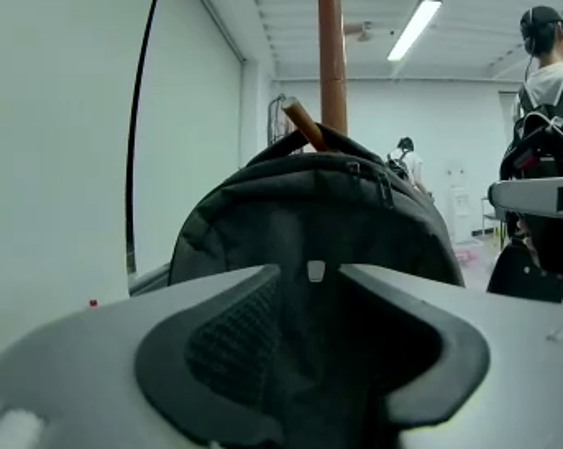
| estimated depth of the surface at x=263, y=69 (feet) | 9.5 |
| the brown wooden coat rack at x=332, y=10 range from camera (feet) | 0.8 |
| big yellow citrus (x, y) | big yellow citrus not found |
